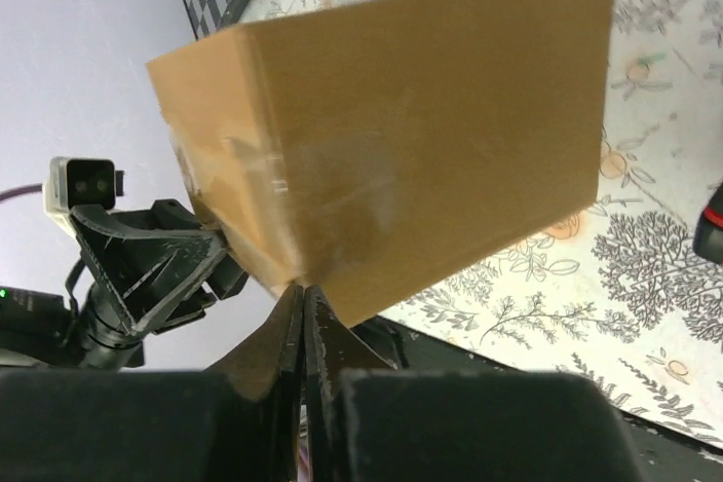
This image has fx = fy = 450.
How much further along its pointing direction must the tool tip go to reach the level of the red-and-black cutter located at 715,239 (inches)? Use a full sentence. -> To be level with the red-and-black cutter located at 715,239, the gripper must still advance 0.5 inches.
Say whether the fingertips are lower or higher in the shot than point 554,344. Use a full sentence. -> In the shot, the fingertips appear higher than point 554,344.
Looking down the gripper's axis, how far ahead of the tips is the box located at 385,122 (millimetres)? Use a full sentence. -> The approach-axis offset between the TCP and the box located at 385,122 is 43 millimetres.
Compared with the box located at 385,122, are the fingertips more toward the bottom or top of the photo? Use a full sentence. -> The fingertips are nearer the bottom of the photo than the box located at 385,122.
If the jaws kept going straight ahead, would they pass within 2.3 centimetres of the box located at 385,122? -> no
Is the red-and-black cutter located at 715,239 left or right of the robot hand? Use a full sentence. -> For alignment with the red-and-black cutter located at 715,239, the direction of travel is right.
